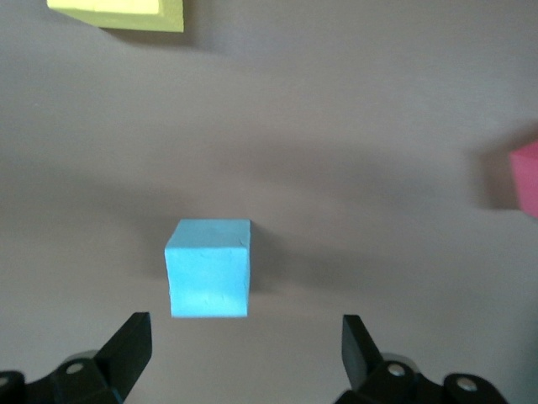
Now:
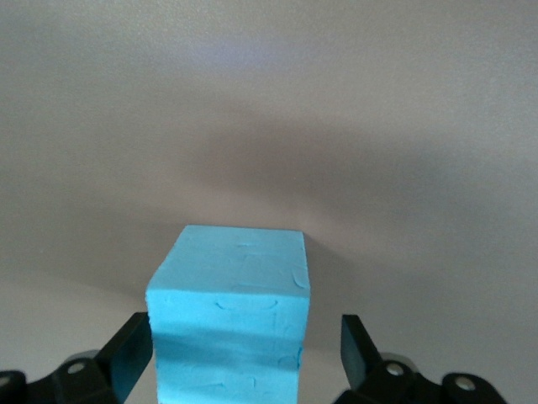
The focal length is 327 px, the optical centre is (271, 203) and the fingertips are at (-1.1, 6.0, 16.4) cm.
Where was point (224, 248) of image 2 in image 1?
[203, 229]
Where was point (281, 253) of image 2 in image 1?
[235, 231]
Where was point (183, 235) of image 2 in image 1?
[180, 224]
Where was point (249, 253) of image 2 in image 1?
[217, 231]
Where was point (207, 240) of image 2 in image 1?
[194, 226]
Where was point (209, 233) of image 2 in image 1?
[195, 223]
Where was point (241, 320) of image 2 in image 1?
[214, 263]
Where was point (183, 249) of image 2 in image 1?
[181, 231]
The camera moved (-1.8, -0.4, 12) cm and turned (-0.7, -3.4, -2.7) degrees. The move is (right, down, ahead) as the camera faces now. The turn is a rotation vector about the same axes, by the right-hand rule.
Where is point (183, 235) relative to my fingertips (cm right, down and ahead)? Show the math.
In image 1: (180, 224)
Lens distortion: small
Without the rotation = (180, 224) rotated by (0.7, 3.4, 2.7) degrees = (200, 216)
Parallax in y = 216 - 235 = -19 px
Pixels from centre = 216 - 203 = 13 px
Depth = (focal length · move down - pixels from centre · move ahead) / parallax = (327 · (-0.4) - 13 · 12) / (-19) = (-130.8 - 156) / (-19) = -286.8 / (-19) = 15.1 cm
Right of the camera = (x - centre x) · depth / focal length = (183 - 271) · 15.1 / 327 = -4.1 cm
Down from the camera = (y - centre y) · depth / focal length = (235 - 203) · 15.1 / 327 = 1.5 cm
From the fingertips = (right, down, depth) - fingertips = (-4.1, 1.5, 15.1) - (-1.1, 6.0, 16.4) = (-3.0, -4.5, -1.3) cm
Between the fingers? no
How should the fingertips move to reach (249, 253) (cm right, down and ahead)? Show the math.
In image 1: (217, 231)
Lens distortion: small
Without the rotation = (217, 231) rotated by (0.7, 3.4, 2.7) degrees = (236, 225)
Parallax in y = 225 - 253 = -28 px
Pixels from centre = 225 - 203 = 22 px
Depth = (focal length · move down - pixels from centre · move ahead) / parallax = (327 · (-0.4) - 22 · 12) / (-28) = (-130.8 - 264) / (-28) = -394.8 / (-28) = 14.1 cm
Right of the camera = (x - centre x) · depth / focal length = (249 - 271) · 14.1 / 327 = -0.9 cm
Down from the camera = (y - centre y) · depth / focal length = (253 - 203) · 14.1 / 327 = 2.2 cm
From the fingertips = (right, down, depth) - fingertips = (-0.9, 2.2, 14.1) - (-1.1, 6.0, 16.4) = (0.2, -3.8, -2.3) cm
Between the fingers? no
